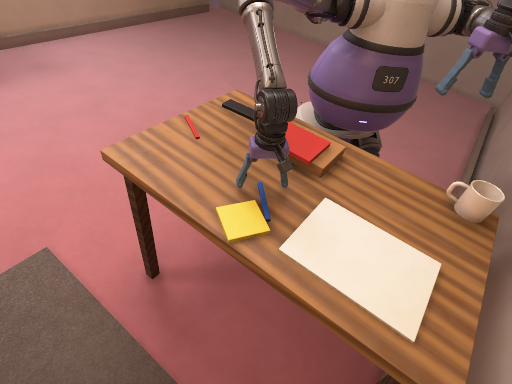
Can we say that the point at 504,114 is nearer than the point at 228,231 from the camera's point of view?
No

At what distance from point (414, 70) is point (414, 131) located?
5.229 feet

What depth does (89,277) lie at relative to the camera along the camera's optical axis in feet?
4.06

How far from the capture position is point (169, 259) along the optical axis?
1.34 meters

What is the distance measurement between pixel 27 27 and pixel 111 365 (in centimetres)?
302.3

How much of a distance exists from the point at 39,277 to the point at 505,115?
2.94m

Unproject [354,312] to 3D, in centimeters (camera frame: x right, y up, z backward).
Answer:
(18.8, -23.0, -58.6)

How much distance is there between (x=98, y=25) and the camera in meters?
3.10

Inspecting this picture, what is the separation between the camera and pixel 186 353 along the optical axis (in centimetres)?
108.0

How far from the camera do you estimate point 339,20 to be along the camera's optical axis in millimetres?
944

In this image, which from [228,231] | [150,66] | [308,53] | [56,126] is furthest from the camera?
[308,53]

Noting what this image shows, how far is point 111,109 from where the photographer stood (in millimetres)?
2135

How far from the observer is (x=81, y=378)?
983 millimetres

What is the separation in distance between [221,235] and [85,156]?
4.701 ft

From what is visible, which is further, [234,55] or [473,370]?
[234,55]

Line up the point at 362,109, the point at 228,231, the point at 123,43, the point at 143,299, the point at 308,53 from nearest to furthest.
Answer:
the point at 228,231 < the point at 362,109 < the point at 143,299 < the point at 123,43 < the point at 308,53

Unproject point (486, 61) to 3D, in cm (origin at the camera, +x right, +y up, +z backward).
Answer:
(216.4, 122.5, -288.0)

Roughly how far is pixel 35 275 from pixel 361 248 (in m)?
1.24

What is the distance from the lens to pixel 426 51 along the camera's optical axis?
3.13m

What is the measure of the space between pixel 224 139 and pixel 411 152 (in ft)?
5.79

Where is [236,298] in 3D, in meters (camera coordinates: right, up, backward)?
(-0.079, -0.434, -1.250)

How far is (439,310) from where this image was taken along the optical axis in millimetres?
612

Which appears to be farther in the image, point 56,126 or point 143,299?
point 56,126
